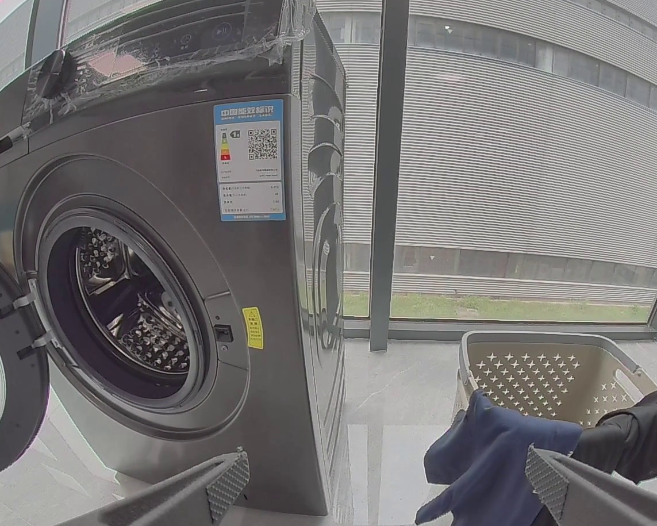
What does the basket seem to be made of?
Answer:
Beige plastic
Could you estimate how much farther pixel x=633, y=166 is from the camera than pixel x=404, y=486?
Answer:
roughly 26.1 cm
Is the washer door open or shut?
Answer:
Open
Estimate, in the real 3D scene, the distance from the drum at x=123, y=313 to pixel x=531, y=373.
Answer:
roughly 84.9 cm
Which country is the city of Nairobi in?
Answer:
Nairobi is in Kenya.
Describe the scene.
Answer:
A dark grey front-loading washing machine stands on a pale, shiny floor beside large windows. To the right, blue and black fabric lies by a beige basket with star-shaped holes. Outside are a strip of grass and a building with ribbed grey walls.
